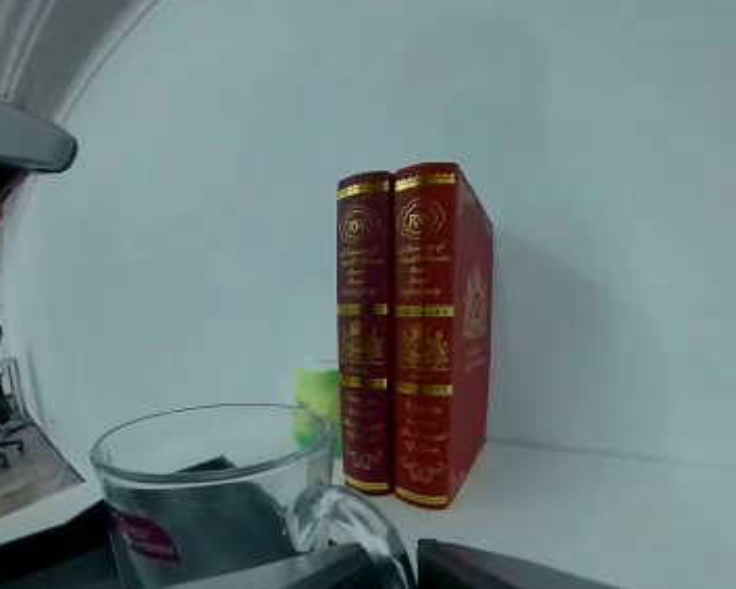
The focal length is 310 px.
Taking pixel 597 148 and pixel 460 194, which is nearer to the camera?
pixel 460 194

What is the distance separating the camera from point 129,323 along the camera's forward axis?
0.84m

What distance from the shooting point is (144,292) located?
78.3 cm

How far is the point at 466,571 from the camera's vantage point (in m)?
0.06

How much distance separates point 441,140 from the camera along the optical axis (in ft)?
1.34

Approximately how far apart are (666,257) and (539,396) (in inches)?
8.74

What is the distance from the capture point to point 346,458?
0.847ft

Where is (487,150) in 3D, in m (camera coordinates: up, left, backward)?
(0.184, -0.142, -0.379)

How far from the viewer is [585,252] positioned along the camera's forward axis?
31.9cm

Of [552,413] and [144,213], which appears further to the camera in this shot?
[144,213]

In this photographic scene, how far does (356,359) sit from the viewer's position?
254 millimetres

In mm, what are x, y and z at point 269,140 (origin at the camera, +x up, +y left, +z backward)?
(276, 174, -557)

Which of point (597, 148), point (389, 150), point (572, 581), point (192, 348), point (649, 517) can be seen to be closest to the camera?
point (572, 581)

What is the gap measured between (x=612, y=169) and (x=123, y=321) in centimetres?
117.7

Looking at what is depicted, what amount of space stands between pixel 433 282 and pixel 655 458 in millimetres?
354

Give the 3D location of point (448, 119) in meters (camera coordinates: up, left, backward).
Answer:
(0.235, -0.098, -0.405)

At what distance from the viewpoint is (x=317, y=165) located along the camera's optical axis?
503 millimetres

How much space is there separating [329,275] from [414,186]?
26.8 centimetres

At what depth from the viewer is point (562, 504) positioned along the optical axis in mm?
203

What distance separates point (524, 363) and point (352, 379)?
0.22 m

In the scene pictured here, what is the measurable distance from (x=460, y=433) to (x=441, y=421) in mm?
37

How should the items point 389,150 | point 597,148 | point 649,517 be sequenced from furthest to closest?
point 389,150, point 597,148, point 649,517

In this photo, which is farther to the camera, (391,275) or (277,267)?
(277,267)
